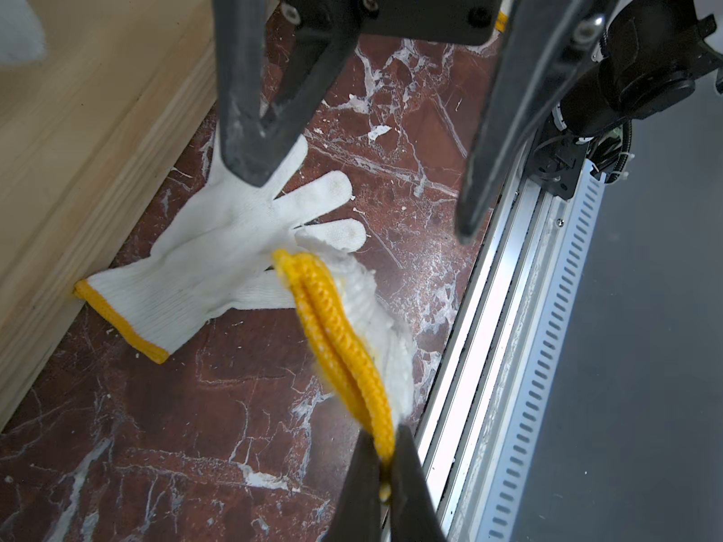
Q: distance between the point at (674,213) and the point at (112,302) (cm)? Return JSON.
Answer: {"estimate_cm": 65.3}
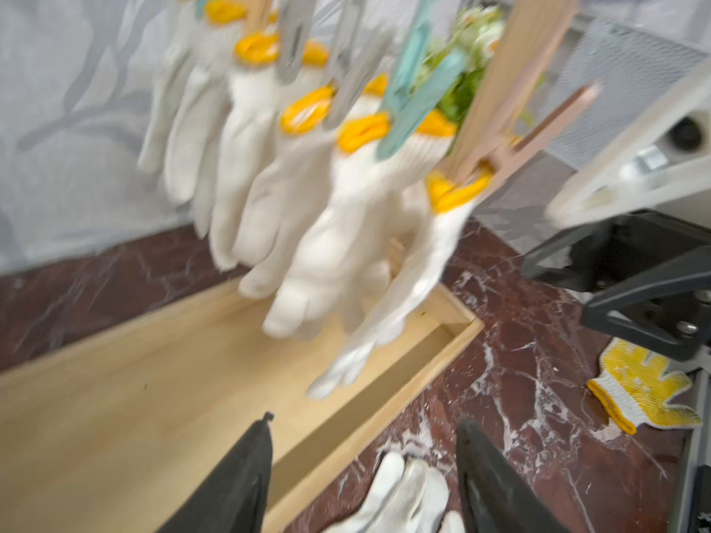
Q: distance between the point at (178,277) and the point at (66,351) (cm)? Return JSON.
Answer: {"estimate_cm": 15.3}
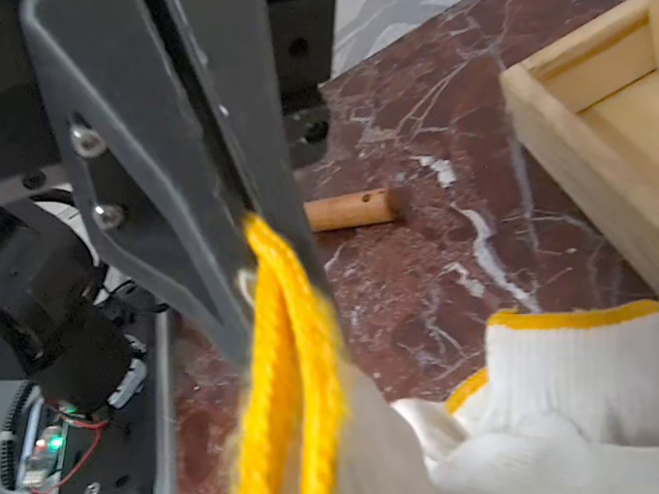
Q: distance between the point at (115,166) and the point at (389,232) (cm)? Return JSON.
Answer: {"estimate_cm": 33.1}
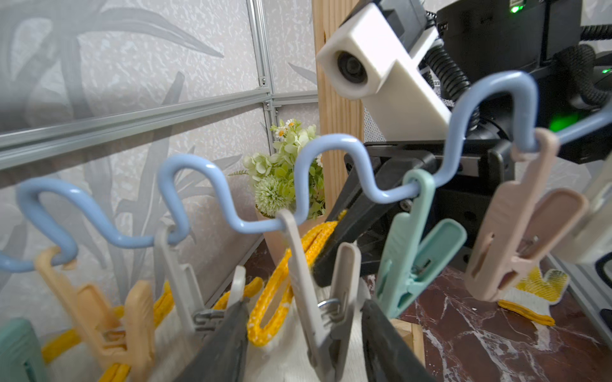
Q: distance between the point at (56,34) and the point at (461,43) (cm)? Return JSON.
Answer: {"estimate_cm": 43.6}
